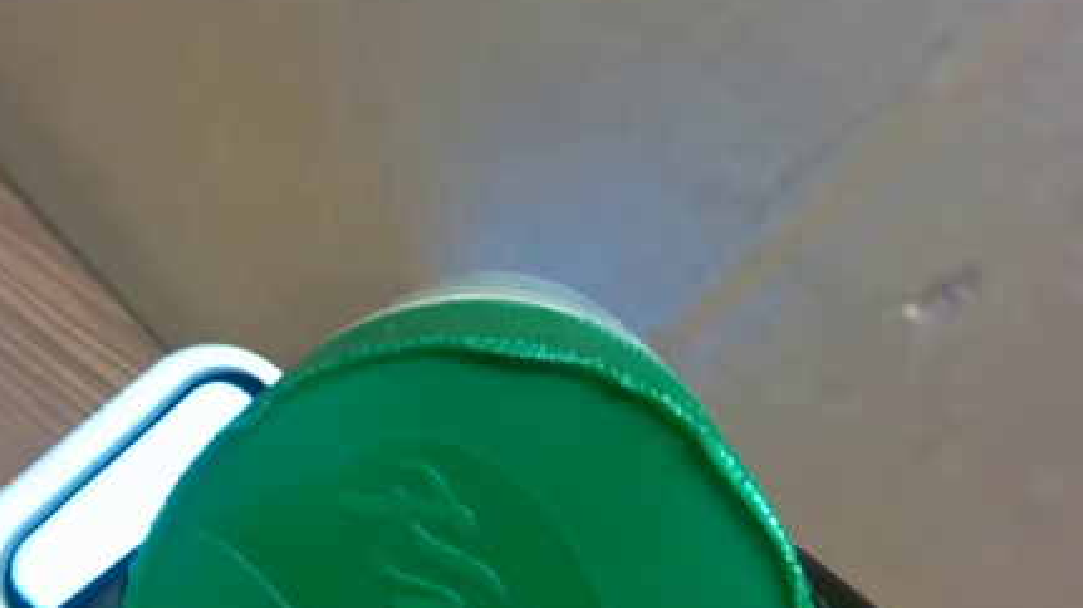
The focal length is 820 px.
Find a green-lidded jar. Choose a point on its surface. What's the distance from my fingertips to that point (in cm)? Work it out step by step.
Where the fingertips would meet: at (491, 589), depth ≈ 9.5 cm
Green-lidded jar: at (468, 556), depth ≈ 7.0 cm
Forward = object depth - fingertip depth = 7.0 - 9.5 = -2.5 cm
Right of the fingertips ≈ -0.2 cm
Down from the fingertips ≈ -1.2 cm
Distance = sqrt(forward^2 + right^2 + down^2) = sqrt((-2.5)^2 + (-0.2)^2 + (-1.2)^2) = 2.8 cm
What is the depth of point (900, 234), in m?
0.20
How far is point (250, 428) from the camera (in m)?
0.07
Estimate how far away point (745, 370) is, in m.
0.24
